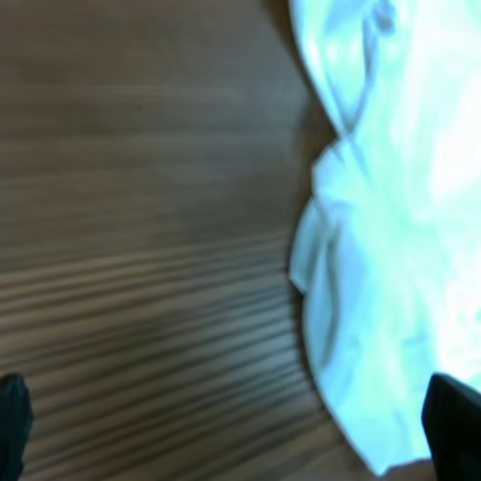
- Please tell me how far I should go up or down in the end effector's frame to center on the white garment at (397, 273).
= 0.057 m down
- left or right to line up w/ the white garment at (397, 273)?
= right
